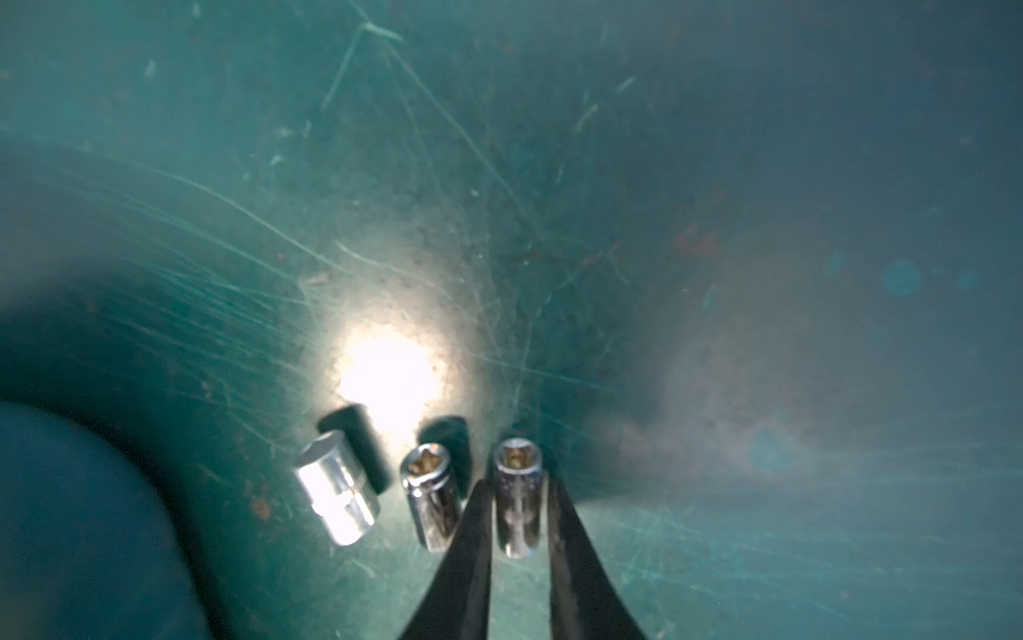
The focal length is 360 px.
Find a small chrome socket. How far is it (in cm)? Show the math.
Pixel: (428, 481)
Edges: (408, 503), (457, 492)
Apparent span = sqrt((457 - 408)^2 + (503 - 492)^2) = 50 px
Actual span: about 1.1 cm
Depth = focal length * actual span / apparent span = 360 * 1.1 / 50 = 7.9 cm
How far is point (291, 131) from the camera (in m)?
0.073
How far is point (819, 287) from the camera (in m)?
0.077
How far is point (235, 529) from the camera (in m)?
0.103
